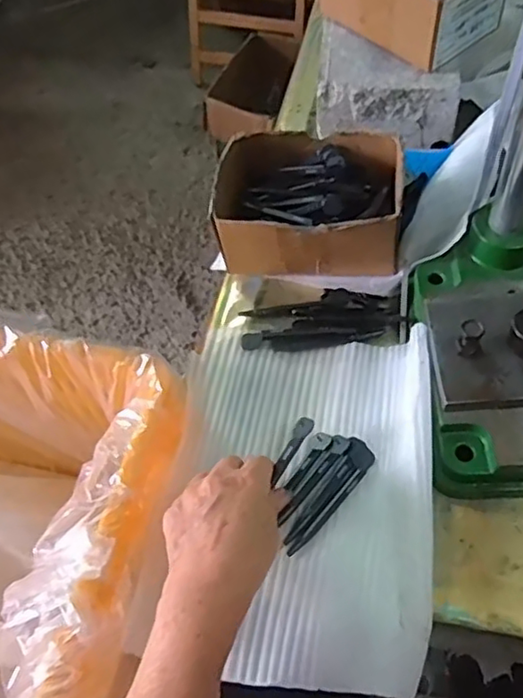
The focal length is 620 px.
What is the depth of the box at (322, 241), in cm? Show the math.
Opposite edges: (209, 205), (401, 204)
Real span ≈ 17.8 cm
Apparent span = √((401 - 209)² + (205 - 204)²) = 192 px
Distance from the camera = focal length · real span / apparent span = 620 · 17.8 / 192 = 57.5 cm
